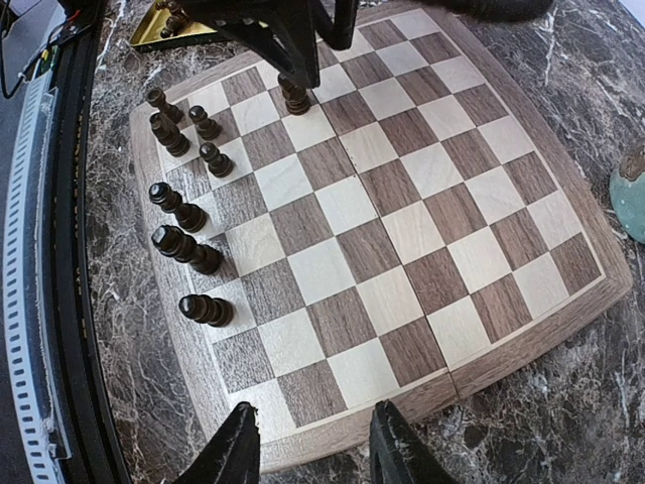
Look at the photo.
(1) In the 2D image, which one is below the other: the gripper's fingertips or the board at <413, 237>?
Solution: The gripper's fingertips.
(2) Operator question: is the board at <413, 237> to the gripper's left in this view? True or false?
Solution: False.
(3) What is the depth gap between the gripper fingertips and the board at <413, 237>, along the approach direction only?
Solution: Approximately 4.4 in.
